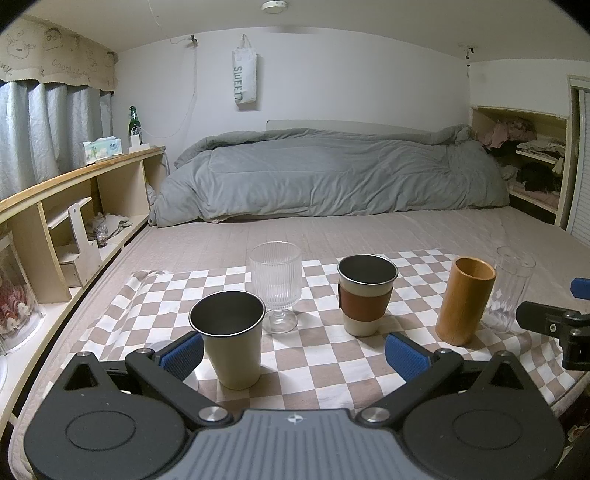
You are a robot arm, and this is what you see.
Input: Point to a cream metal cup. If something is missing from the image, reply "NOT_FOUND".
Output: <231, 338>
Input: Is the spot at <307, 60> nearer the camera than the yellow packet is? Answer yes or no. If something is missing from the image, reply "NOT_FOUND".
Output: NOT_FOUND
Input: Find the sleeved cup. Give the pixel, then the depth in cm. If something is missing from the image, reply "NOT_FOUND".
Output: <365, 295>, 35cm
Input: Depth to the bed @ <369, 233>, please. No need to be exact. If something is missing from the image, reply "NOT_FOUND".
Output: 96cm
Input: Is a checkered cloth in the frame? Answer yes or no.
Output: yes
